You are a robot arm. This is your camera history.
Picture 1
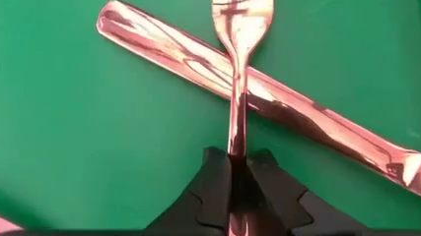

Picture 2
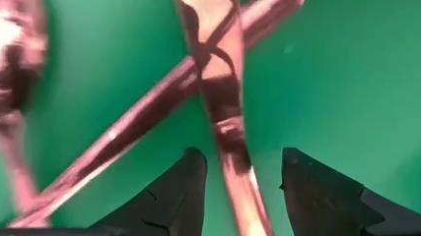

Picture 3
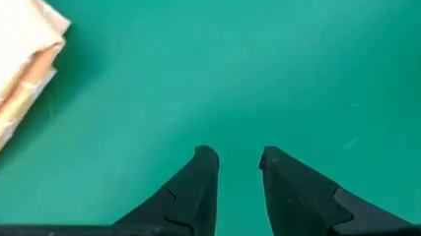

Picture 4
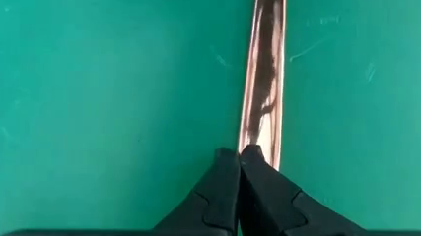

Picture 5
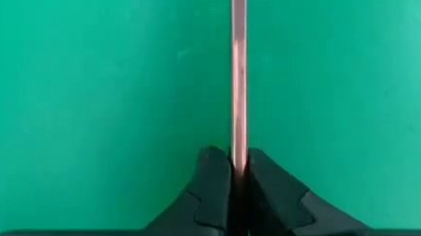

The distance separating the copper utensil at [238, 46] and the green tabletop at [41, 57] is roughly 7 cm.
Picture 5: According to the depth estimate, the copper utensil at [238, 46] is 12 cm from the camera.
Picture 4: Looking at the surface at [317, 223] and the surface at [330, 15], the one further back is the surface at [330, 15].
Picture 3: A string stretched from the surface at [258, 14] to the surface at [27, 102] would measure 16 cm.
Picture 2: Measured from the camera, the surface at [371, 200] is 7 cm away.
